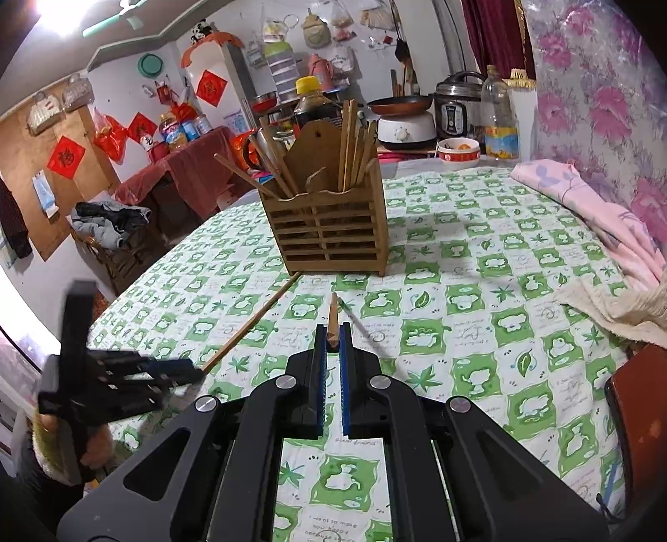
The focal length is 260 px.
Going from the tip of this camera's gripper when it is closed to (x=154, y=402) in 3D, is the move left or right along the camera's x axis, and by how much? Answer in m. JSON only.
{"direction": "left", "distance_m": 0.144}

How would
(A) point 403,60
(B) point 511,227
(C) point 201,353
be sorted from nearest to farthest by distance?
(C) point 201,353 < (B) point 511,227 < (A) point 403,60

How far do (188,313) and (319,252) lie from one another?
227mm

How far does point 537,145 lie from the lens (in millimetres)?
478

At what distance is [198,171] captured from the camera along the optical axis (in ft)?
5.480

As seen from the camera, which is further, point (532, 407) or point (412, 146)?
point (412, 146)

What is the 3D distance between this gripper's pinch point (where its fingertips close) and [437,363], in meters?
0.123

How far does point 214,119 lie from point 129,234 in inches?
59.17

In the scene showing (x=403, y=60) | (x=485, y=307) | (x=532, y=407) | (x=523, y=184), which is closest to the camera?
(x=532, y=407)

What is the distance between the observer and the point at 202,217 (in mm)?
1796

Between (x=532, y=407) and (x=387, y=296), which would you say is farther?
(x=387, y=296)

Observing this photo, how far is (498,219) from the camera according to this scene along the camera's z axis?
1.155ft

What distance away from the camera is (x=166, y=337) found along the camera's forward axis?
1.011 feet

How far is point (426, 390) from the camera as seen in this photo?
0.601 feet

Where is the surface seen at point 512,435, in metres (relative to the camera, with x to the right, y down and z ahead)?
(0.131, 0.124, 0.124)

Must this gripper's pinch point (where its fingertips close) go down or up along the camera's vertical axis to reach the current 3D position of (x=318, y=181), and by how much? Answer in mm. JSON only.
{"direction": "up", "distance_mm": 140}

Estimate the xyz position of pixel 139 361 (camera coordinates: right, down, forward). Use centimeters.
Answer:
(-20.2, 9.8, 19.7)

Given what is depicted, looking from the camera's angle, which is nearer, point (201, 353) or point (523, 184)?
point (201, 353)

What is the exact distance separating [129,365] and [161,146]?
1864 mm

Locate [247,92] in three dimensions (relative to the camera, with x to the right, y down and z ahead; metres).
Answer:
(-0.879, -1.768, 2.053)

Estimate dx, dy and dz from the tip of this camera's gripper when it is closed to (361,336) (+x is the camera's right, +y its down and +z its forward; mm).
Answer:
(26, 32, 120)

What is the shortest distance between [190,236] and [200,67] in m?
2.358

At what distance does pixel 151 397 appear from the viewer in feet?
0.481

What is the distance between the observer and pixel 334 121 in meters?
0.306

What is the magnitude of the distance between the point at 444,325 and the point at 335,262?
160 mm

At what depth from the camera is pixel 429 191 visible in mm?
495

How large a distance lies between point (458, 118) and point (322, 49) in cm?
187.7
